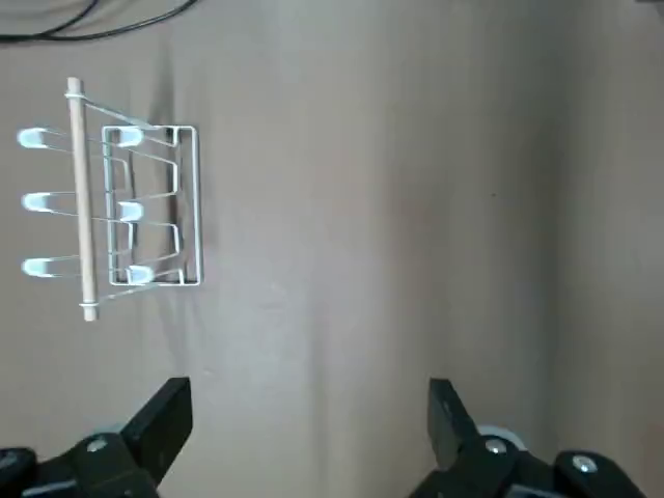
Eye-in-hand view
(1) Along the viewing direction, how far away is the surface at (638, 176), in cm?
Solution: approximately 57.8 cm
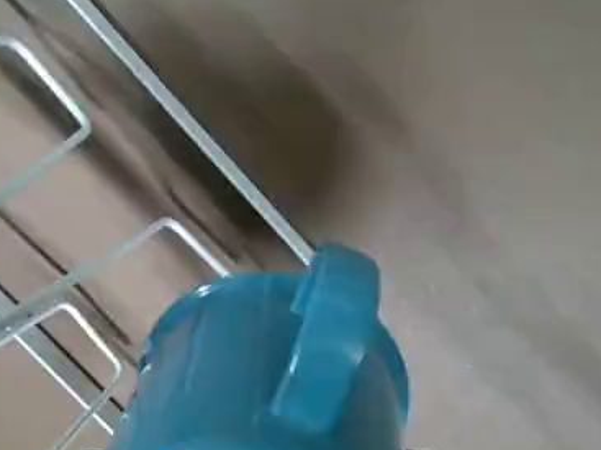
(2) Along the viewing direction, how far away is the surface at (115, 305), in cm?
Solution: approximately 28.1 cm
